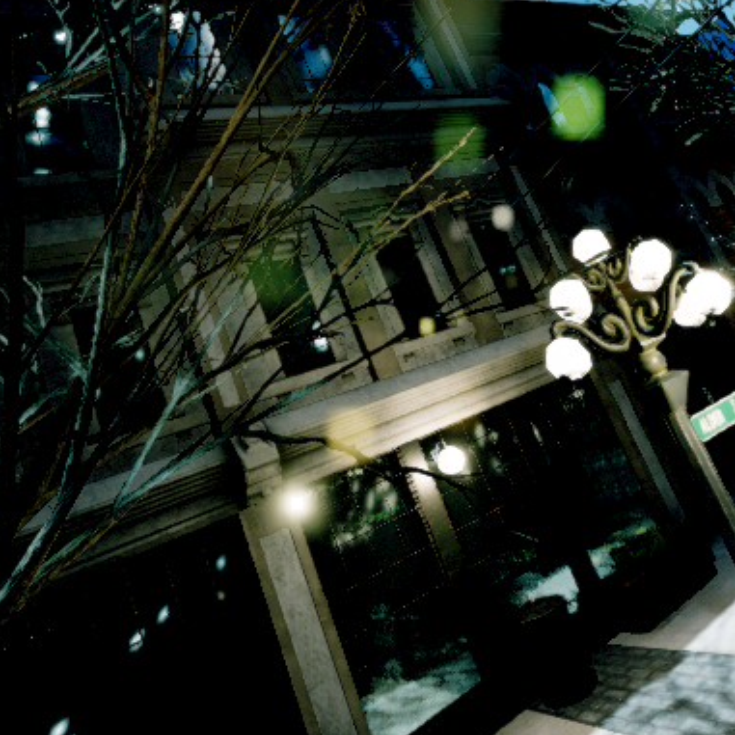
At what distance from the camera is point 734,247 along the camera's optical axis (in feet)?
36.6

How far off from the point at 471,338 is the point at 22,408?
4886 mm

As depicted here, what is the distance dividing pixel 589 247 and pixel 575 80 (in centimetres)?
927

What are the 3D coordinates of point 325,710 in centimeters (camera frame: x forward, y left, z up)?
(621, 32, -303)

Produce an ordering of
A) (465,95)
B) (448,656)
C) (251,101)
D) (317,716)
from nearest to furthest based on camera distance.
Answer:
(251,101) < (317,716) < (448,656) < (465,95)

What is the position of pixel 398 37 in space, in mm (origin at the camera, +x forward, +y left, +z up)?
(9289, -485, 5310)

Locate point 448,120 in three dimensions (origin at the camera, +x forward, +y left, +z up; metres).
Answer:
(8.68, -1.20, 3.69)

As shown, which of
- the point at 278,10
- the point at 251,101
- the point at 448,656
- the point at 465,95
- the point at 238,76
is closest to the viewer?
the point at 251,101

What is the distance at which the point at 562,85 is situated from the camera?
10.8 meters

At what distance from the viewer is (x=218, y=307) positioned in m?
6.86

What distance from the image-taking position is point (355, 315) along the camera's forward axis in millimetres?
7384

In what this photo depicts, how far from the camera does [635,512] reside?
8172 mm

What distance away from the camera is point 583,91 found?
11.2 metres

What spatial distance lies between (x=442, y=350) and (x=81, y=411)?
5.94m

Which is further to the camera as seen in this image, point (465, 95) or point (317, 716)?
point (465, 95)

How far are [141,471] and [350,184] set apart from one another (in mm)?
4147

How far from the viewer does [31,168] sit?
281 inches

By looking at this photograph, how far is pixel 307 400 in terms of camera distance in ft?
23.3

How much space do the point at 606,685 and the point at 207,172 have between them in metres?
6.42

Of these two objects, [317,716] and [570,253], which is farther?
[570,253]

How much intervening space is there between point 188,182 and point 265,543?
3.99 meters

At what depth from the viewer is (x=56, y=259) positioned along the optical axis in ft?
22.3

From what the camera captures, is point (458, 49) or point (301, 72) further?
point (458, 49)
